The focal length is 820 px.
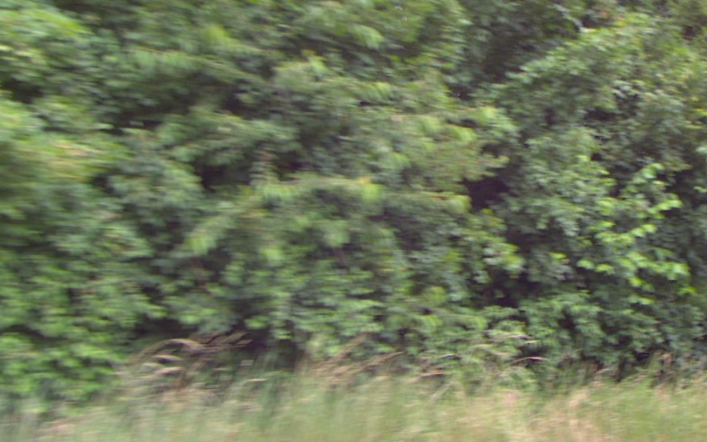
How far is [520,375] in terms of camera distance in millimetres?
7291

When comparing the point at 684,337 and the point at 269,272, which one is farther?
the point at 684,337

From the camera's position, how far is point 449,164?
664 cm

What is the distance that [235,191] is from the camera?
6357 millimetres

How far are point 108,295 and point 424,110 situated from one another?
9.75ft

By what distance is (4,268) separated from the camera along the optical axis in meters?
5.54

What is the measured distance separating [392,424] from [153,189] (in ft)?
7.91

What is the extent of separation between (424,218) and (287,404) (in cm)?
230

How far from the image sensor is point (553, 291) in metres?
7.82

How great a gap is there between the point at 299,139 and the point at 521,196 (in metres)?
2.31

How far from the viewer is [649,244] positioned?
27.1 ft

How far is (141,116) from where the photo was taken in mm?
6476

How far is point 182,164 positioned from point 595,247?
4.02m

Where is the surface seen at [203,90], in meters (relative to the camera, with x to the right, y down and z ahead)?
(-1.11, -0.92, 6.21)

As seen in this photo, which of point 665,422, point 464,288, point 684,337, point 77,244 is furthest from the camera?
point 684,337

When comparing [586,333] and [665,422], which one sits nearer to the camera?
[665,422]

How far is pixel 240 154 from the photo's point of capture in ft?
20.6

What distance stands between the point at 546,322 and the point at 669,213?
1904 millimetres

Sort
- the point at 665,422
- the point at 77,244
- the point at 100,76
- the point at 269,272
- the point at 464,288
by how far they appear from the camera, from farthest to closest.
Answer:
1. the point at 464,288
2. the point at 665,422
3. the point at 100,76
4. the point at 269,272
5. the point at 77,244

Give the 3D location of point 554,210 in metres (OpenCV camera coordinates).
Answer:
(1.82, -0.08, 7.43)

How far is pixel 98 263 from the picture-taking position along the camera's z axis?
5619mm

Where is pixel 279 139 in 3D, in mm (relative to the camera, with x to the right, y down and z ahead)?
(-537, -568, 6069)

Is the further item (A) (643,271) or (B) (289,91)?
(A) (643,271)
